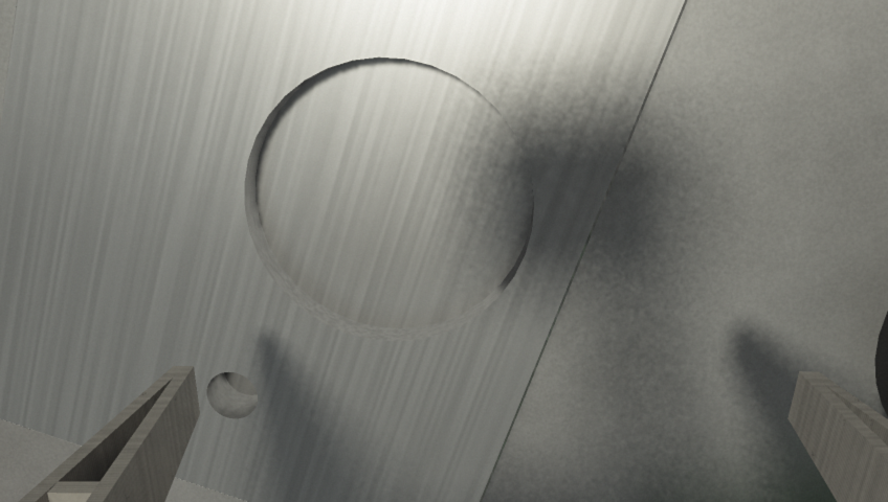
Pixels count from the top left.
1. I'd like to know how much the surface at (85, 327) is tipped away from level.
0 degrees
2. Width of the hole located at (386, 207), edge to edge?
51 mm
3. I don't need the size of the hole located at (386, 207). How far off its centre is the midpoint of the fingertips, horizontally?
30 mm
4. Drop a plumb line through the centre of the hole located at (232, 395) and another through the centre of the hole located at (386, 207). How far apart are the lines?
49 mm
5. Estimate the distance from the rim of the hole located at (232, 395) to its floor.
10 mm
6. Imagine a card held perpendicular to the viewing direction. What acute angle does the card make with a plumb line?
72 degrees
